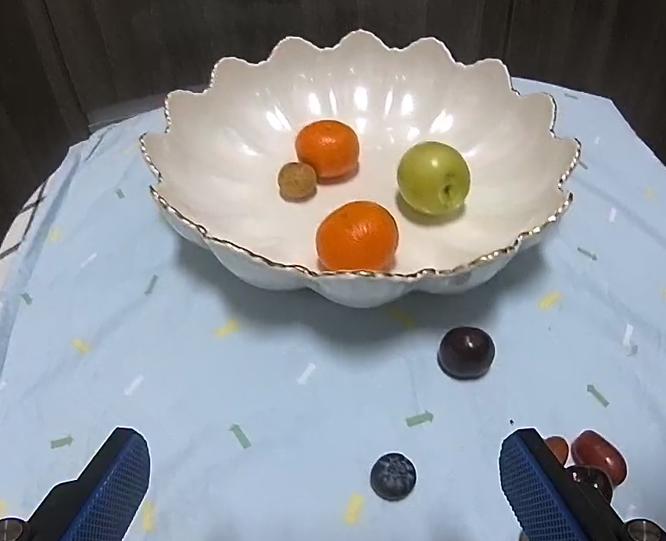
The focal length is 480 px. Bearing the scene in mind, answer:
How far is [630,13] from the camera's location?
1.766 feet

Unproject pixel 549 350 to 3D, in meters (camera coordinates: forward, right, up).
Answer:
(0.251, 0.123, -0.044)

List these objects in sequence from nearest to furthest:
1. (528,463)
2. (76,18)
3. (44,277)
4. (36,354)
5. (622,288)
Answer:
(528,463) → (36,354) → (622,288) → (44,277) → (76,18)

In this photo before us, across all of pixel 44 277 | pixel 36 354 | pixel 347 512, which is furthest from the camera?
pixel 44 277

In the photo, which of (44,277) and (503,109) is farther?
(503,109)

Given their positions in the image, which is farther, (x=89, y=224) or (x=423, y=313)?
(x=89, y=224)

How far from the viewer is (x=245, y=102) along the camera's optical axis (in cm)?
37.0

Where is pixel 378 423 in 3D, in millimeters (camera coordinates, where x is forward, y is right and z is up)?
(228, 23, -75)

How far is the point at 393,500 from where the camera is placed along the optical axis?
0.658 feet

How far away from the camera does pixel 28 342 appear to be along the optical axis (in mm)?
259

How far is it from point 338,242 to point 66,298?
0.599 feet

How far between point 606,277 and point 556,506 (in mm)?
252

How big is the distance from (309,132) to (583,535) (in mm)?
306

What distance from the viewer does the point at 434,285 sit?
233 mm

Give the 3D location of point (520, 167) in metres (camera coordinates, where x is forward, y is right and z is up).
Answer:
(0.319, 0.133, 0.074)

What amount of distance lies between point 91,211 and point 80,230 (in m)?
0.02

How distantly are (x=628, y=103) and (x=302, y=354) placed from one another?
729 millimetres

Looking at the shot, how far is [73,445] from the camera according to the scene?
217 millimetres

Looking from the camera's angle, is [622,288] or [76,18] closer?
[622,288]

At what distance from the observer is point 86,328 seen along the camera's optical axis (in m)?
0.27

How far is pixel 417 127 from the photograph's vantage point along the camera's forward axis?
1.258 ft

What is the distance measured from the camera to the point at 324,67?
15.36 inches

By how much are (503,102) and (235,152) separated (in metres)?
0.21
